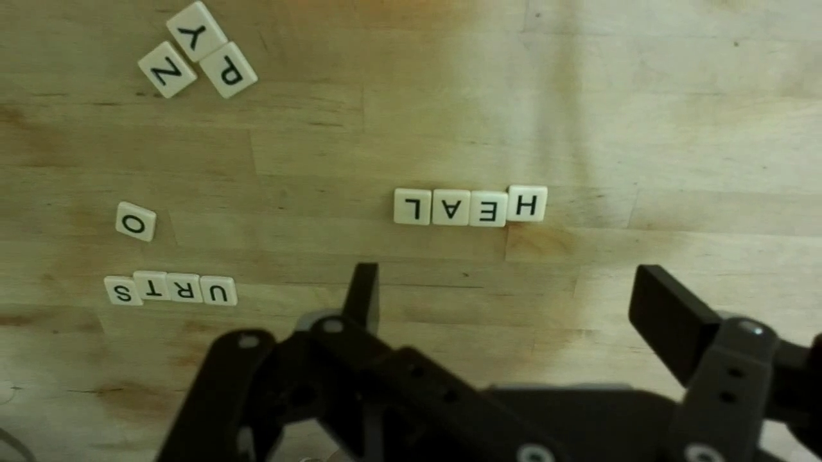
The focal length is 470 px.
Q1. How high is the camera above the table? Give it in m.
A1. approx. 0.215 m

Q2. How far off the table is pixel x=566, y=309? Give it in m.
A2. approx. 0.000 m

